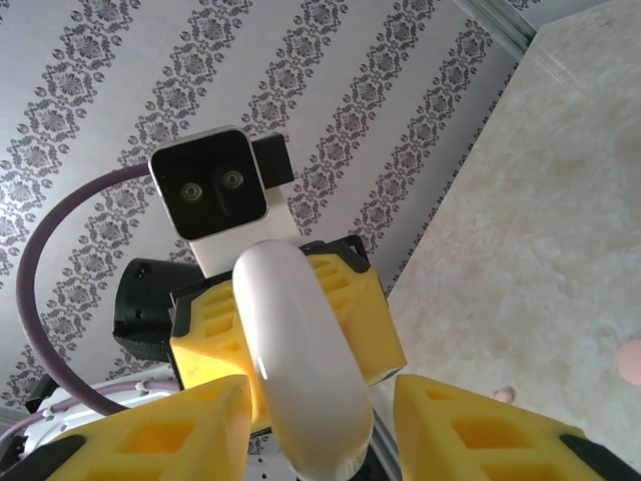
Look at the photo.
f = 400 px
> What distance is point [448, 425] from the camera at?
About 6.7 cm.
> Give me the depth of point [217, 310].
Close to 13.5 cm.
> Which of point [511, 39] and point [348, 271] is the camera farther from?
Point [511, 39] is farther.
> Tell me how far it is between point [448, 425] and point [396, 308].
That's roughly 64.1 cm.
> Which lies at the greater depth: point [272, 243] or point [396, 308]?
Point [396, 308], it's more distant.
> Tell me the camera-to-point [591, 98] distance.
About 51.9 cm from the camera.
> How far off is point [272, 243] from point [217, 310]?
About 4.2 cm, straight-line.
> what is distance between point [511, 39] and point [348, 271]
Looks like 80.5 cm.
